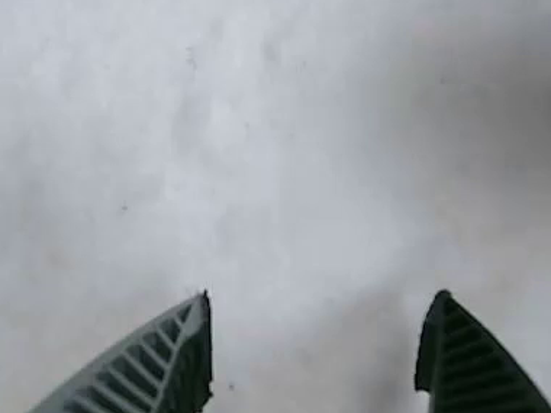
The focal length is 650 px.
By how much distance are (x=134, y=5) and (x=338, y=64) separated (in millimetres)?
62

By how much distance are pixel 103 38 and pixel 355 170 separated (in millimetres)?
82

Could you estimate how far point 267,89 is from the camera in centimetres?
16.7

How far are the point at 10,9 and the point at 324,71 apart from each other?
0.330ft

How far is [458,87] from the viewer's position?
15.2cm

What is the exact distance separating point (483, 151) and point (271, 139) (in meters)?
0.05

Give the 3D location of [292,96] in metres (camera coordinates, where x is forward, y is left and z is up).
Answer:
(0.164, -0.004, 0.028)

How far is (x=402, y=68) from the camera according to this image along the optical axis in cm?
15.5

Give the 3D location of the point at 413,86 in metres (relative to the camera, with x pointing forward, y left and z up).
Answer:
(0.154, -0.032, 0.028)

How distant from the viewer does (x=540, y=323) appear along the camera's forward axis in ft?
0.45

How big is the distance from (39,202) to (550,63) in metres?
0.13

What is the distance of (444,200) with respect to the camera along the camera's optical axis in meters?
0.15

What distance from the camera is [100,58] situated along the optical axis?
181 mm

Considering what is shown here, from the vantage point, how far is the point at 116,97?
0.580ft

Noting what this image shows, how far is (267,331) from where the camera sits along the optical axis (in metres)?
0.15

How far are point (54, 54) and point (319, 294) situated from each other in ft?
0.34

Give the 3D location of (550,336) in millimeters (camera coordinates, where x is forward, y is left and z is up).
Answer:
(135, -55, -26)

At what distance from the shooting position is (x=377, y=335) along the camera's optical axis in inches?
5.81
